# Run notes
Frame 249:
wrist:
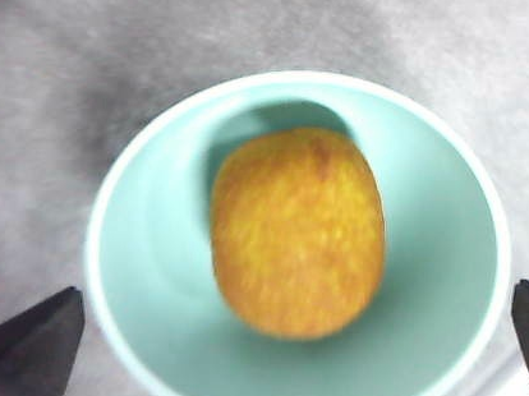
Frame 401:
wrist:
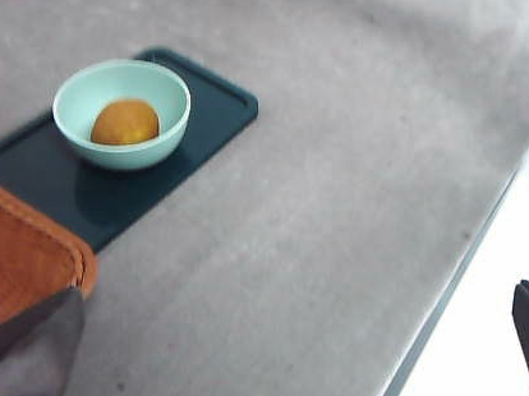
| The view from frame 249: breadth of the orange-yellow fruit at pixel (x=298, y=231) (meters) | 0.056 |
